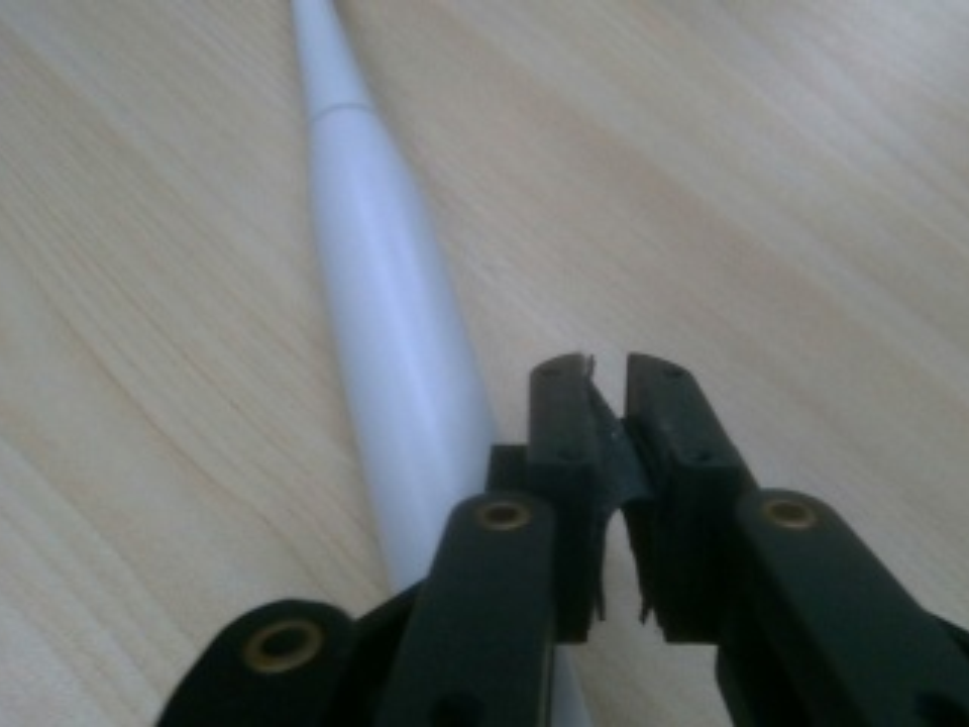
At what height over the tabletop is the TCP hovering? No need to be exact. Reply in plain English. The drop is 2cm.
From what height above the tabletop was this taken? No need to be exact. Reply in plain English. The camera is at 13cm.
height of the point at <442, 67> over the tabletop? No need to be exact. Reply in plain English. Its height is 0cm.
